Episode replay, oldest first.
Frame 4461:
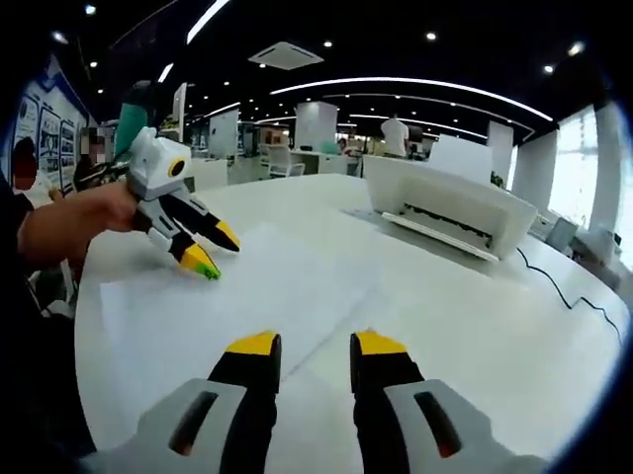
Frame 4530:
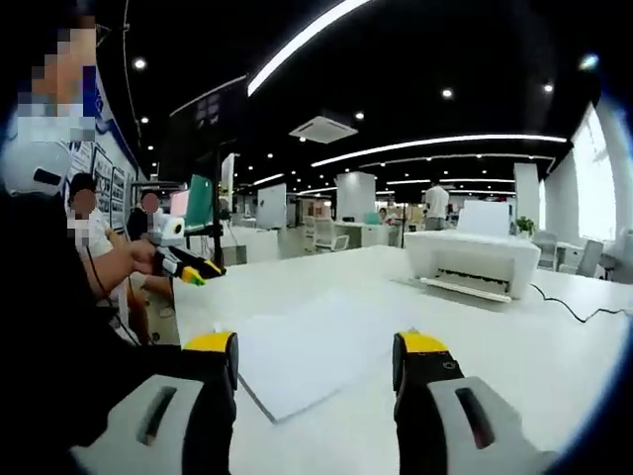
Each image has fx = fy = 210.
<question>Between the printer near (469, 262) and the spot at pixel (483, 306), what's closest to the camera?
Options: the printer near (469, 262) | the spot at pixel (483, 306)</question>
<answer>the spot at pixel (483, 306)</answer>
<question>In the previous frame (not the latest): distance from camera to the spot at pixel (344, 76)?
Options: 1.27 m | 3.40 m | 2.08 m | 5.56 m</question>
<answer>3.40 m</answer>
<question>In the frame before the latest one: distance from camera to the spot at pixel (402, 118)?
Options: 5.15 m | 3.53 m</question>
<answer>5.15 m</answer>
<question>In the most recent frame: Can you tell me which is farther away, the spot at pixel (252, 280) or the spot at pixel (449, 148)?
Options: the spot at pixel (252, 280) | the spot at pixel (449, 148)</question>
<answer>the spot at pixel (449, 148)</answer>
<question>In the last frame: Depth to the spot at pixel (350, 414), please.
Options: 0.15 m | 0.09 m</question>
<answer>0.15 m</answer>
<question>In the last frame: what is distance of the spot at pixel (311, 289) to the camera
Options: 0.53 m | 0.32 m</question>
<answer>0.53 m</answer>
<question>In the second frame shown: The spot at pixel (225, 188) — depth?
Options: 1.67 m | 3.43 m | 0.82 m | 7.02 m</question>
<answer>3.43 m</answer>
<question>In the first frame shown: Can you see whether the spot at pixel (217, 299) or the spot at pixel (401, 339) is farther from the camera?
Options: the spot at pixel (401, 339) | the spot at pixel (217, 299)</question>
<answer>the spot at pixel (217, 299)</answer>
